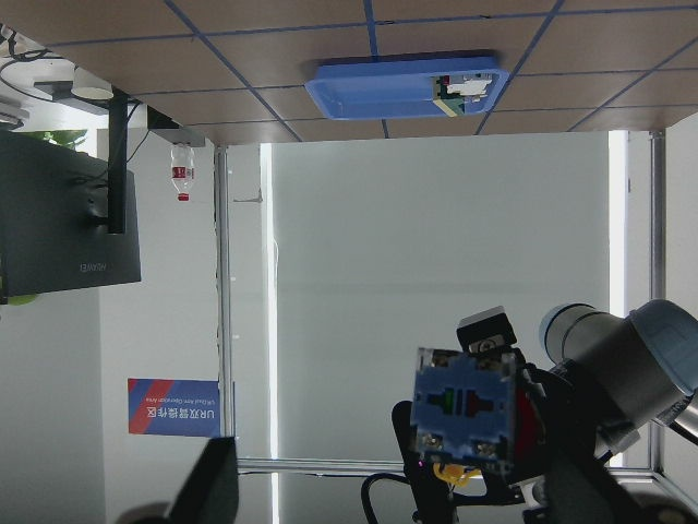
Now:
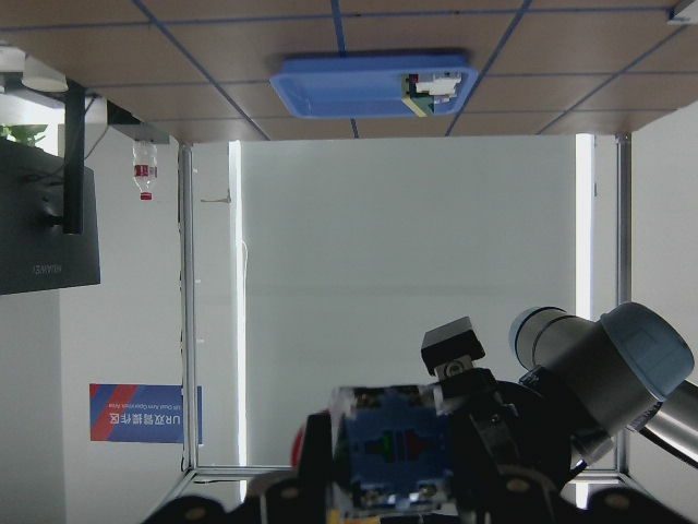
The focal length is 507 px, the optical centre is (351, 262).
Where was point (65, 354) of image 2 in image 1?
[105, 349]
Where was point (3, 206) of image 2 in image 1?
[53, 209]
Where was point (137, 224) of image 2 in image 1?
[173, 224]
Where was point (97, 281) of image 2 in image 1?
[138, 278]
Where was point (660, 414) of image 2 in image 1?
[689, 408]
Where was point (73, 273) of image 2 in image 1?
[116, 271]
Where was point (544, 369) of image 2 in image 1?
[573, 362]
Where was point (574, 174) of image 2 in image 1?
[607, 170]
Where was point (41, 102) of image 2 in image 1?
[86, 109]
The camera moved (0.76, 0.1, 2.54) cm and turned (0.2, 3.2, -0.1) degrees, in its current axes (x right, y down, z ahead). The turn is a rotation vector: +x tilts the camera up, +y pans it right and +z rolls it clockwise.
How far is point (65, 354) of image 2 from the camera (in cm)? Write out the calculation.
Same point in image 1: (105, 349)
Lens distortion: small
With the camera's turn undone = (105, 349) rotated by (-0.2, -3.2, 0.1) degrees = (69, 353)
Shift in x = 69 - 65 = 4 px, too small to triangulate
Estimated depth ≈ 265.0 cm
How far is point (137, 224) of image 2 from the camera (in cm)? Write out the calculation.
Same point in image 1: (173, 224)
Lens distortion: small
With the camera's turn undone = (173, 224) rotated by (-0.2, -3.2, 0.1) degrees = (141, 225)
Shift in x = 141 - 137 = 4 px, too small to triangulate
Estimated depth ≈ 262.3 cm
